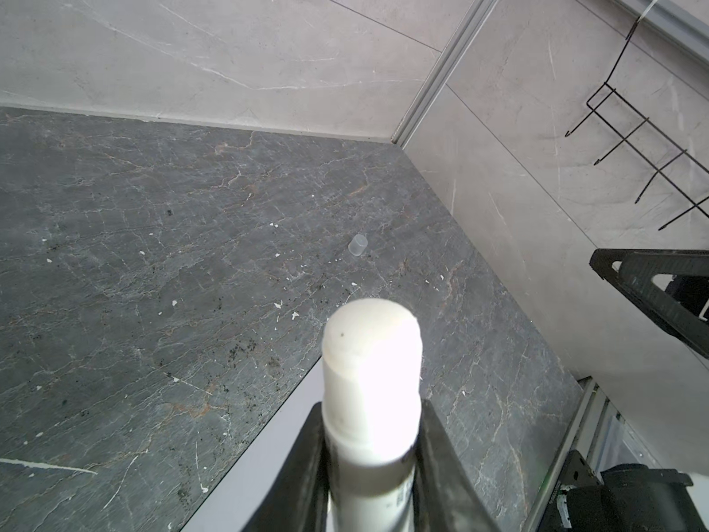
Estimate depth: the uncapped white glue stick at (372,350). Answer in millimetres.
62 mm

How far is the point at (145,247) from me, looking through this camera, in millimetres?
359 mm

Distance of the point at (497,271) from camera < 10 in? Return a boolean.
false

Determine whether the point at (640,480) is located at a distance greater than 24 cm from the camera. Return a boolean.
true

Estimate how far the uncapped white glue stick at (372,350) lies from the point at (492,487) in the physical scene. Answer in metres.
0.449 m

